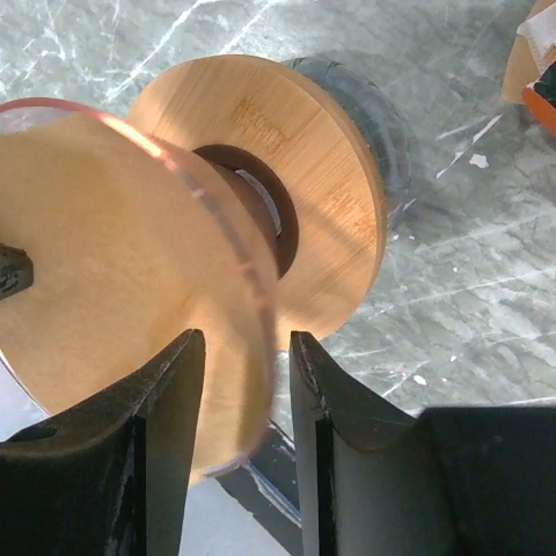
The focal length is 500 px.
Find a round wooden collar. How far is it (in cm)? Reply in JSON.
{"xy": [231, 107], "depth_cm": 17.6}
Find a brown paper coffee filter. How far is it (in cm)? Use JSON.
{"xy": [122, 214], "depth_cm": 14.1}
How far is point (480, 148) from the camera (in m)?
0.242
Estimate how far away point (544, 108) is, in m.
0.183
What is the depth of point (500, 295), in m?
0.268
